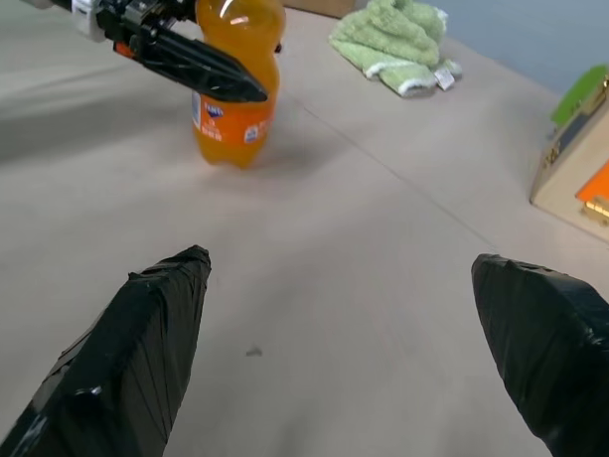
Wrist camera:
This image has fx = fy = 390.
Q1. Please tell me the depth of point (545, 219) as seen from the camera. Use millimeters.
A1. 345 millimeters

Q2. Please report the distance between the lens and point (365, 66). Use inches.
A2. 18.5 inches

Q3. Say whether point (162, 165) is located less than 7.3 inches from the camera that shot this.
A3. no

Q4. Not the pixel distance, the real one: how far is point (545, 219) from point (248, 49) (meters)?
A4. 0.287 meters

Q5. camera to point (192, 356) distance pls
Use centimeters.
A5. 9.0 centimeters

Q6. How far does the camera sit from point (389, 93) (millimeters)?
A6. 458 millimeters

